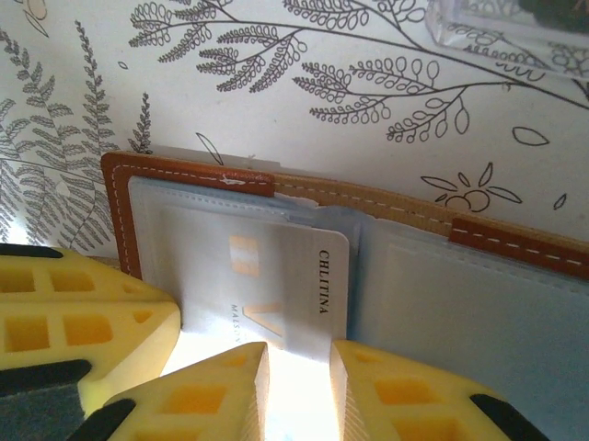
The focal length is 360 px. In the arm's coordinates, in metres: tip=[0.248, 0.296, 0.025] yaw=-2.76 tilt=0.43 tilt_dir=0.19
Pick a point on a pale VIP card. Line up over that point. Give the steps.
Pale VIP card: pixel (248, 279)
Going straight down, the gripper lands at: (305, 351)
Error right in the image ≈ -0.015 m
Error up in the image ≈ 0.018 m
Image right, in the arm's axes = (cos(yaw), sin(yaw)) = (cos(-2.76), sin(-2.76)) = (-0.928, -0.372)
Image up, in the arm's axes = (-sin(yaw), cos(yaw)) = (0.372, -0.928)
Move = error right × image right + error up × image up = -0.015 × (-0.928, -0.372) + 0.018 × (0.372, -0.928) = (0.021, -0.011) m
Target = tip + move = (0.248, 0.296) + (0.021, -0.011) = (0.269, 0.285) m
Length of the move = √(0.021² + (-0.011)²) = 0.024 m
Lined up already (within 0.02 m)? 0.024 ≥ 0.02, so no
